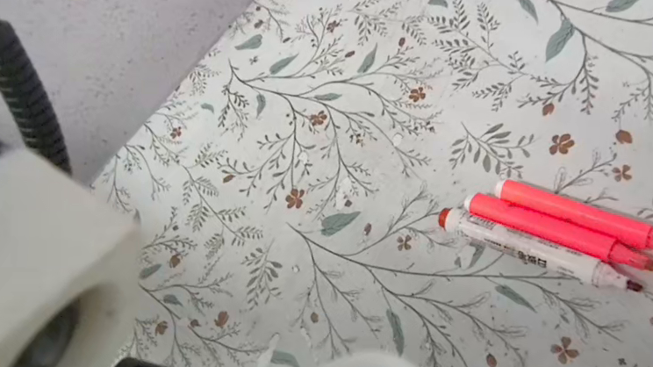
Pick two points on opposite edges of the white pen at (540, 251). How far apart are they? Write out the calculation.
True span ≈ 12.9 cm
Endpoints: (439, 214), (643, 290)
Apparent span = √((643 - 439)² + (290 - 214)²) = 218 px
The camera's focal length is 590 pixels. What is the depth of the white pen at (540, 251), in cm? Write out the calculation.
Distance = focal length · true span / apparent span = 590 · 12.9 / 218 = 34.9 cm
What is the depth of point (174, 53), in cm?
68.5
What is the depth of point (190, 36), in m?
0.690
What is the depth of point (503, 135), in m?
0.422
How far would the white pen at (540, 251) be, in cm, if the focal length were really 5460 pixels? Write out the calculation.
Distance = focal length · true span / apparent span = 5460 · 12.9 / 218 = 323.1 cm
